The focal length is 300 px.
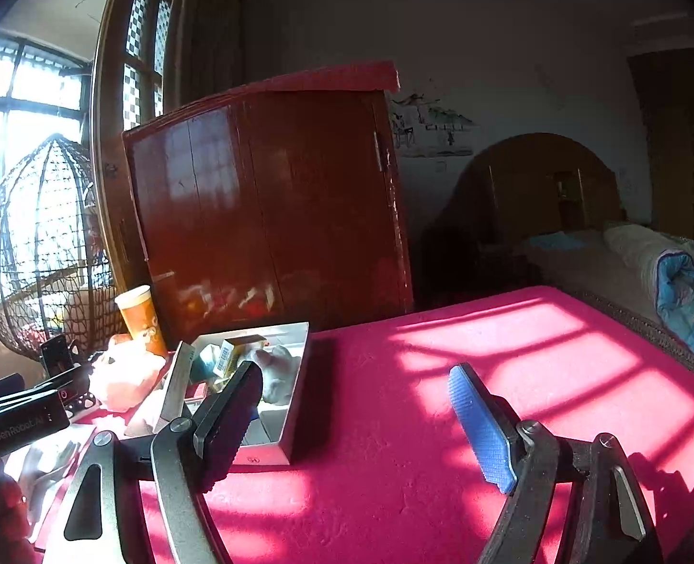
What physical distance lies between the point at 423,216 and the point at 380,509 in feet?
5.977

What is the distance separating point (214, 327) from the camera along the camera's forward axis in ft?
1.942

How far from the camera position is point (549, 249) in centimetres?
147.2

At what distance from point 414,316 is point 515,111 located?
2.068m

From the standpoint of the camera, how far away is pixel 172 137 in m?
0.472

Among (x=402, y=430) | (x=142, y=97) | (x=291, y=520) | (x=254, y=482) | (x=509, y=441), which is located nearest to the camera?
(x=509, y=441)

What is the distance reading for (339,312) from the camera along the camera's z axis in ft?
1.947

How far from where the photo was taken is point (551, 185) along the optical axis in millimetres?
1707

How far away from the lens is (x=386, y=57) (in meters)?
1.545

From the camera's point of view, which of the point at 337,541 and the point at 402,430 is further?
the point at 402,430

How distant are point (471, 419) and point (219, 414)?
0.083m

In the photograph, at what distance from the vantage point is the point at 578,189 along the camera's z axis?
67.62 inches

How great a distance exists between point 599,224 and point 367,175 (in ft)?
7.782

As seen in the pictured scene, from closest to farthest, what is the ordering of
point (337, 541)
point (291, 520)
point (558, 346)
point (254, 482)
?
1. point (337, 541)
2. point (291, 520)
3. point (254, 482)
4. point (558, 346)

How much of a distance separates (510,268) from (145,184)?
5.232 feet

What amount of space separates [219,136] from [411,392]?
55.2 cm

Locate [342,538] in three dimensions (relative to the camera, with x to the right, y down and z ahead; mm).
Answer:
(-6, 227, 189)

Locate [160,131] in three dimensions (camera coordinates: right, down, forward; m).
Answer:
(-0.389, -0.316, 0.465)

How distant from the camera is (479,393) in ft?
0.284

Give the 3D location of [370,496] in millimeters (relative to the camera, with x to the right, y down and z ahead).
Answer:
(22, 208, 231)

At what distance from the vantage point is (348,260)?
0.564m

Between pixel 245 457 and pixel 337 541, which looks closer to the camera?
pixel 337 541

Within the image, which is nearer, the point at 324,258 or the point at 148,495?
the point at 148,495
